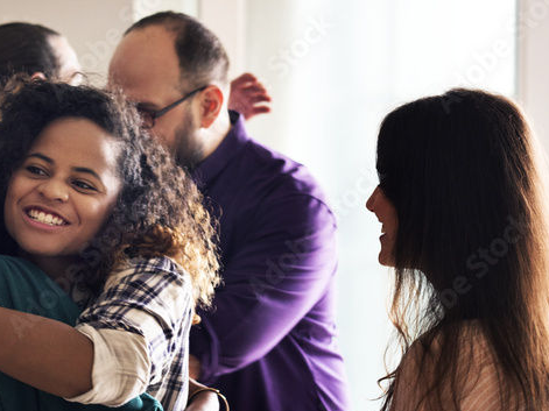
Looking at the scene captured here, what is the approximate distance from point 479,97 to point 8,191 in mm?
613

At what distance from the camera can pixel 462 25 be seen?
2529mm

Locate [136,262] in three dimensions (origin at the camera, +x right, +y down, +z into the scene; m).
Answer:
(-0.17, 0.07, 1.13)

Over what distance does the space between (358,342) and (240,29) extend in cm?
89

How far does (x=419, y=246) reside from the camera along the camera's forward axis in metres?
1.21

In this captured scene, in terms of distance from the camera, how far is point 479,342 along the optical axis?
1.13m

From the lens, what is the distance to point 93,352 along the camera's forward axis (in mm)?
950

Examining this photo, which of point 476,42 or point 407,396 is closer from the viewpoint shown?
point 407,396

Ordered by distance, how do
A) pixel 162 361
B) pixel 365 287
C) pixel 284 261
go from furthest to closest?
pixel 365 287
pixel 284 261
pixel 162 361

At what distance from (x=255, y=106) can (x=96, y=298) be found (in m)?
1.04

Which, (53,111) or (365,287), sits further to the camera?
(365,287)

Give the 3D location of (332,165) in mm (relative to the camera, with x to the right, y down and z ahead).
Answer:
(153, -104, 2544)

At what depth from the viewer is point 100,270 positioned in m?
1.19

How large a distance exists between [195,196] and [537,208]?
50cm

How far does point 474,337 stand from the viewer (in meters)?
1.13

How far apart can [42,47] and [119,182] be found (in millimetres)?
865

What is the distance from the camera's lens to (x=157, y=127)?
1802 millimetres

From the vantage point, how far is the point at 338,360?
1.81 meters

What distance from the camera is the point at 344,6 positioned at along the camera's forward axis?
2549 mm

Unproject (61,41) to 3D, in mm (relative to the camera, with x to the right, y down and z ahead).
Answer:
(-480, -370, 2100)

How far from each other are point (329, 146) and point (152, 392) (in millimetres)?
1479

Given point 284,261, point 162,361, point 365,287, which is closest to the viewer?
point 162,361

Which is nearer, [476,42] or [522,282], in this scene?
[522,282]
